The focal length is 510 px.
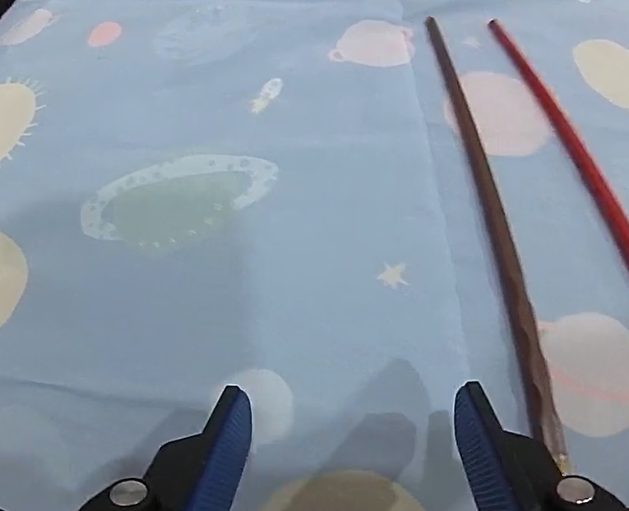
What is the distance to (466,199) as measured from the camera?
0.173m

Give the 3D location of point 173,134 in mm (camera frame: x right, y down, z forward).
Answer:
(-57, -49, 195)

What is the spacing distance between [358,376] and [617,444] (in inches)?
3.34

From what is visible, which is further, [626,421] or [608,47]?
[608,47]

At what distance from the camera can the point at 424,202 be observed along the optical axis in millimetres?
173

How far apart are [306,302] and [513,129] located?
11.0cm

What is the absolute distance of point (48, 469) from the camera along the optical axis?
0.435 feet

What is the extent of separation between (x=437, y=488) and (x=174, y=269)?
0.352ft

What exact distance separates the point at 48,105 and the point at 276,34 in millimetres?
114

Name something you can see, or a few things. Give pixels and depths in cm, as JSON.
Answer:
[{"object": "red chopstick", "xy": [619, 226], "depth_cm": 16.3}, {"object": "cloth", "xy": [185, 239], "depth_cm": 17.0}, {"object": "brown chopstick", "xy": [493, 214], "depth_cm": 16.9}]

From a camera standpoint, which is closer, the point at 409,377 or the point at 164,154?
the point at 409,377

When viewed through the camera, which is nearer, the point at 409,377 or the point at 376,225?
the point at 409,377

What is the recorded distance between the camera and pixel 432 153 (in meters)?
0.184

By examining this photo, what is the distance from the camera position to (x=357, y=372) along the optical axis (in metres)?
0.145

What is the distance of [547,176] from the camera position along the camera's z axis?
0.582ft

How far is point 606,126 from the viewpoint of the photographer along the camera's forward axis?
19.0 centimetres

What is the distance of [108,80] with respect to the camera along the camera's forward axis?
0.215 metres

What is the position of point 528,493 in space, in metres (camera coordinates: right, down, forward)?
(0.036, 0.040, 0.073)
